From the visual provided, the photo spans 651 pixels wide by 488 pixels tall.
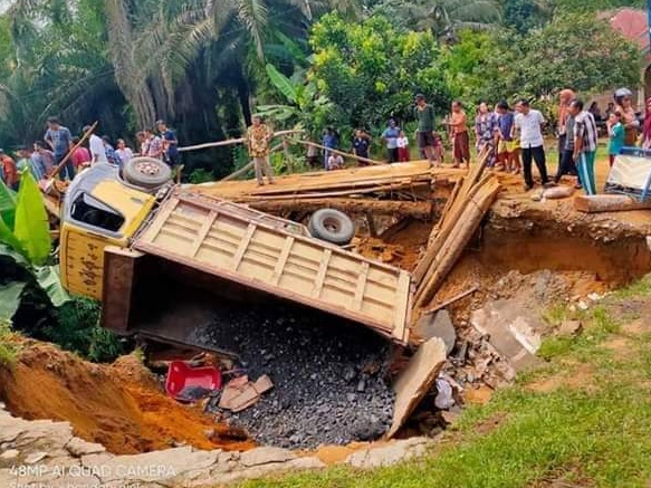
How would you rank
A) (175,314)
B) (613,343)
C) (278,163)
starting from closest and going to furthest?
(613,343) < (175,314) < (278,163)

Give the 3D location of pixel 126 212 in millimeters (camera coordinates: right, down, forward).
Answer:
(-2466, -388, 9012)

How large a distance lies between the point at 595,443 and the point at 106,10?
69.2 feet

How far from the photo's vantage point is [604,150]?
50.7ft

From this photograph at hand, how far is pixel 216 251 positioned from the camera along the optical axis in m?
8.58

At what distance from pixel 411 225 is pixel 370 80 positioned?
622 cm

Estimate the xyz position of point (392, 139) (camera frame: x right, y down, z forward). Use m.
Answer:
(1.40, -2.20, 15.03)

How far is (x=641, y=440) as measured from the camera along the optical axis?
14.1ft

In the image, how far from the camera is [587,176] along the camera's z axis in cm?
976

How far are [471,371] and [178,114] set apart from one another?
1736cm

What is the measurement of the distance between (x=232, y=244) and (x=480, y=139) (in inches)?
257

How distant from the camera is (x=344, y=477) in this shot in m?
4.55

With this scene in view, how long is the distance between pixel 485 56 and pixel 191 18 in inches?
345

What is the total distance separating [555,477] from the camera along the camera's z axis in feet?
13.7

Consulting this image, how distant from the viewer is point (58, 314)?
36.8 feet

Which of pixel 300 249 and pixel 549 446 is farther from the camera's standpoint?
pixel 300 249

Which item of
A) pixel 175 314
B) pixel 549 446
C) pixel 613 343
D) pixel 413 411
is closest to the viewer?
pixel 549 446

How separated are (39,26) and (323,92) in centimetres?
1208

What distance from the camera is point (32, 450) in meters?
5.08

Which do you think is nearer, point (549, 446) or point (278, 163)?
point (549, 446)

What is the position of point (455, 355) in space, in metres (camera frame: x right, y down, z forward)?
(1.83, 1.58, 10.12)

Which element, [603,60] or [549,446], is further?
[603,60]

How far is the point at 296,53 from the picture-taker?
21158 mm
